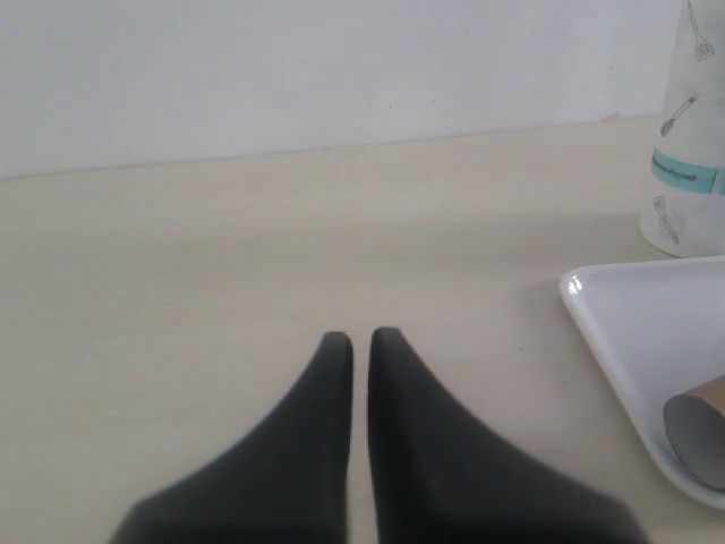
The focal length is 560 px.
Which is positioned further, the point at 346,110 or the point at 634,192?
the point at 346,110

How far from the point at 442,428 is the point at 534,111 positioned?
0.635 metres

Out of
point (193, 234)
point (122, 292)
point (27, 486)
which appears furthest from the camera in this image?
point (193, 234)

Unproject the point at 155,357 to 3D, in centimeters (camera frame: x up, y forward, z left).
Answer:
(-7.3, 37.2, 13.6)

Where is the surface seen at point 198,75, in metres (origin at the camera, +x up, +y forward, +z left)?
(0.180, 0.588, 0.170)

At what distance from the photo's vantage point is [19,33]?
0.547 m

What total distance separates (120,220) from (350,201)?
0.724 ft

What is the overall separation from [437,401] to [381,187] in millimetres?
484

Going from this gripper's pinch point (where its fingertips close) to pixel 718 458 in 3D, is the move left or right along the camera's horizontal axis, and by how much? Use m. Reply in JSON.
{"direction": "right", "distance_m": 0.170}

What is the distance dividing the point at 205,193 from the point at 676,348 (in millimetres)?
437

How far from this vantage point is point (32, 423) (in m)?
0.331

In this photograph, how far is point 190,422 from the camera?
324mm

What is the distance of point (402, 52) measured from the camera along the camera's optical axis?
597mm

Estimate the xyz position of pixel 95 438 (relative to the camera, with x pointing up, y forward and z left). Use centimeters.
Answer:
(-10.8, 31.9, 15.0)

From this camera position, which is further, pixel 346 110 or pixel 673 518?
pixel 346 110

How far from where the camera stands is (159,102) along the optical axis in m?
0.601

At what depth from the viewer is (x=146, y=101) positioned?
59.8 centimetres

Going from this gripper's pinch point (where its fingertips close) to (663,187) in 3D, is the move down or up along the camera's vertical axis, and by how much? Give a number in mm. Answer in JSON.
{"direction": "up", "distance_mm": 77}

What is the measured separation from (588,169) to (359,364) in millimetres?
348

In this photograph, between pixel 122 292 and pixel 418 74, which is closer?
pixel 122 292

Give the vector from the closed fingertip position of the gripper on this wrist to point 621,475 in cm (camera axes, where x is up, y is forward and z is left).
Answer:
(-8.1, 15.9, -12.7)

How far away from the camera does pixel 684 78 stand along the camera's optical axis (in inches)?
15.27

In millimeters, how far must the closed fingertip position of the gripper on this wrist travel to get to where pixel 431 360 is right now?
240

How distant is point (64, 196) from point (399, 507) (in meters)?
0.609

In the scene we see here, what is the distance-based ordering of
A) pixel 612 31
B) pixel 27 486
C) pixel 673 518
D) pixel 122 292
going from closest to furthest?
pixel 673 518
pixel 27 486
pixel 122 292
pixel 612 31

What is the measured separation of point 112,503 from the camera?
283 millimetres

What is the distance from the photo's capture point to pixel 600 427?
0.303 metres
